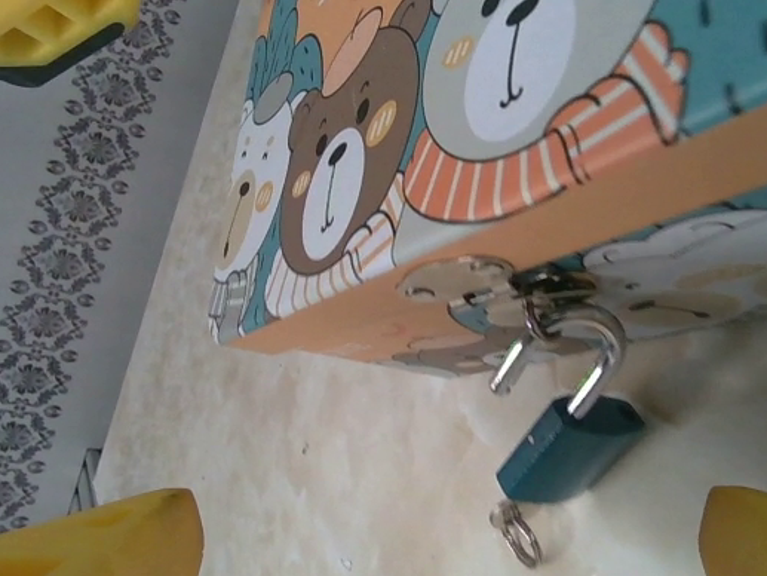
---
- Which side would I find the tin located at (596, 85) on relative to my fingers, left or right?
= right
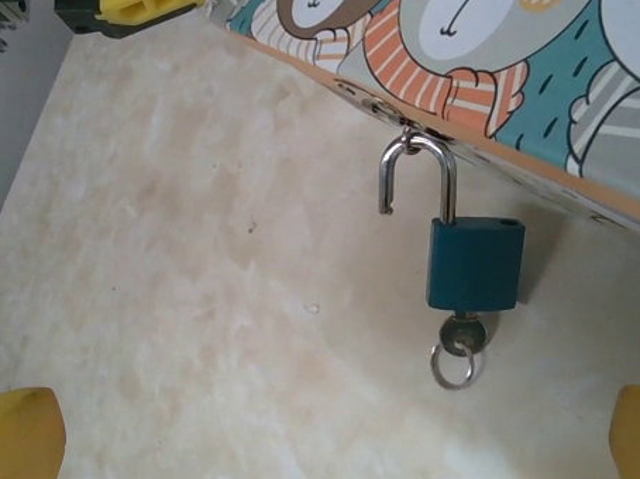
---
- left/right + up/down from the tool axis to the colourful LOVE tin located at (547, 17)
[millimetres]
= right 35, then up 61
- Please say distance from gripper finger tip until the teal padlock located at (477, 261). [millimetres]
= 69
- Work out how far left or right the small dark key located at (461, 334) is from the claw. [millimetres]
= right 36
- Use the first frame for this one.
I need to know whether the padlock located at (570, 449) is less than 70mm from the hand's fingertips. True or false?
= True.
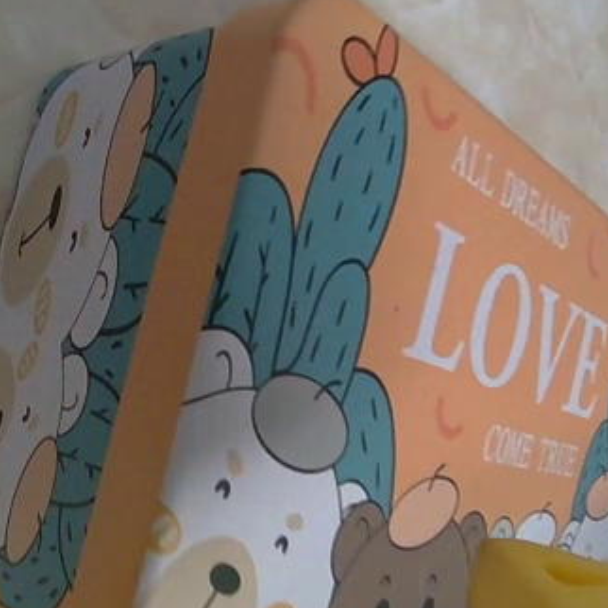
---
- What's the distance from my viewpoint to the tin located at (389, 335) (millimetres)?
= 125
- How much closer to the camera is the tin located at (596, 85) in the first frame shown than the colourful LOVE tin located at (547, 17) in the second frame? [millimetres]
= 29
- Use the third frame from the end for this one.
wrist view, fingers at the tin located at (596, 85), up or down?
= up
